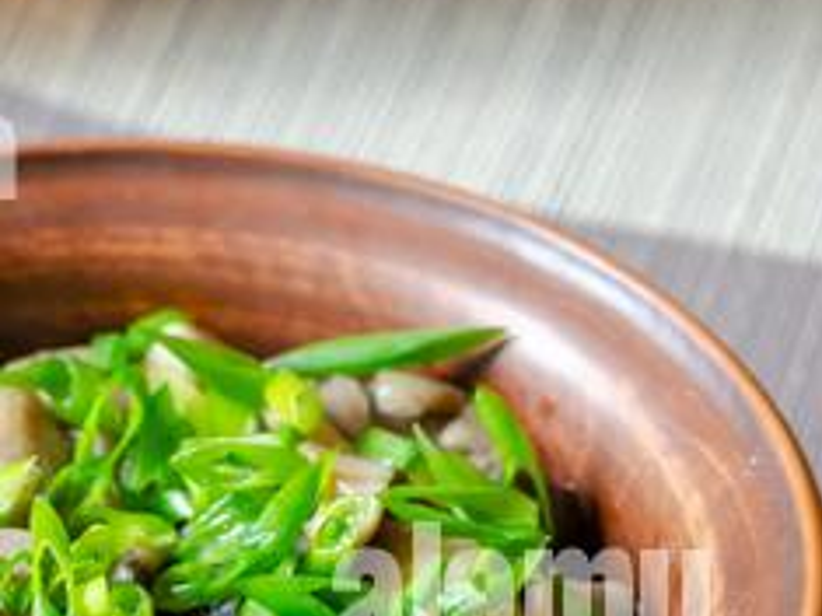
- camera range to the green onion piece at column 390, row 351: 695 mm
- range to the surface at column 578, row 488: 696 mm
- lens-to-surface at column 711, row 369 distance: 674 mm
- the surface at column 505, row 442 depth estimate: 684 mm
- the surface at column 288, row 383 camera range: 680 mm
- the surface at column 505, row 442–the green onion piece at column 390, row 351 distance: 30 mm
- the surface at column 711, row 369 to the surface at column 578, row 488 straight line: 38 mm
